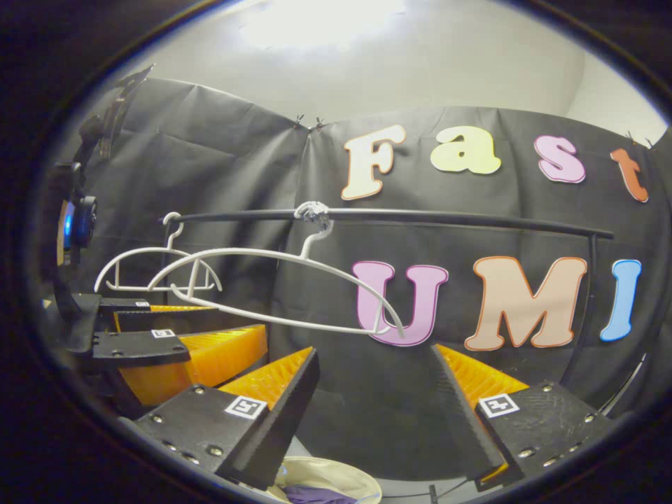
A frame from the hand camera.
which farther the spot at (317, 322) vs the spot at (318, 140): the spot at (318, 140)
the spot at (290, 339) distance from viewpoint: 79.3 centimetres
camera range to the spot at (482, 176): 54.6 centimetres
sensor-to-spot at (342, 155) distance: 88.2 centimetres
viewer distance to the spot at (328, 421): 64.4 centimetres
